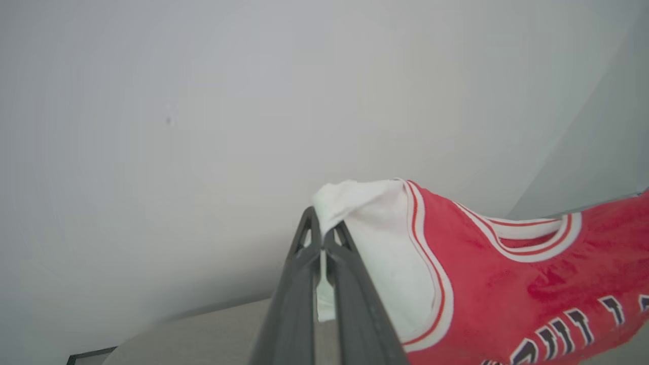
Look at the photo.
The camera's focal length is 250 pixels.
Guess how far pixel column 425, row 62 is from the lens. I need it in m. 0.331 m
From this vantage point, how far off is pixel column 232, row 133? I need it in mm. 334 mm
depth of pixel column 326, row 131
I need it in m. 0.361 m
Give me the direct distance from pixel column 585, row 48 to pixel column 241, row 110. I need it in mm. 540 mm
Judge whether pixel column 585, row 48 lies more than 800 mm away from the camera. No
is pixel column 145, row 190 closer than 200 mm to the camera No
